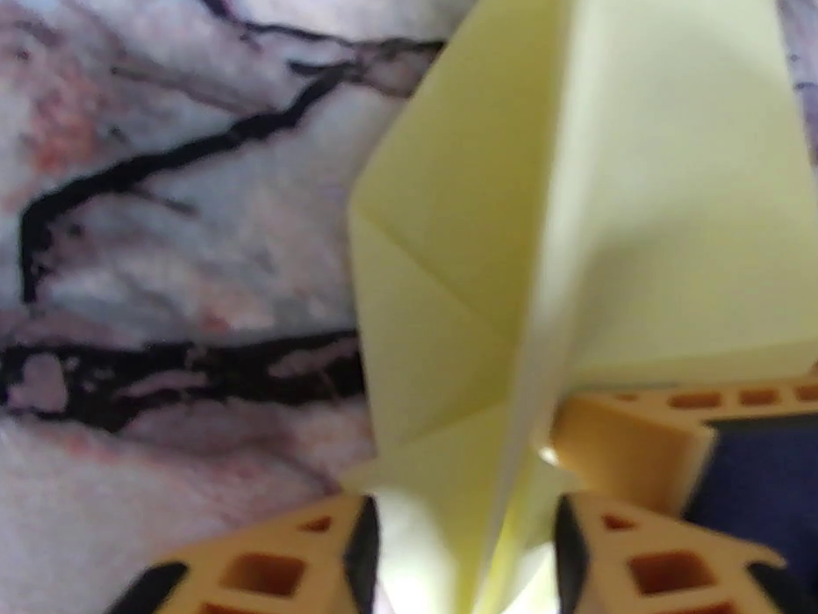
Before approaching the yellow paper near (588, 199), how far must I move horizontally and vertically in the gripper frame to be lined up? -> Right 0.028m, up 0.039m.
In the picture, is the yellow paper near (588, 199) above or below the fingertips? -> Above.
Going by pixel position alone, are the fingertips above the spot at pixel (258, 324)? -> No.
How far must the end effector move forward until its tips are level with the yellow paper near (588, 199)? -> 0.033m.
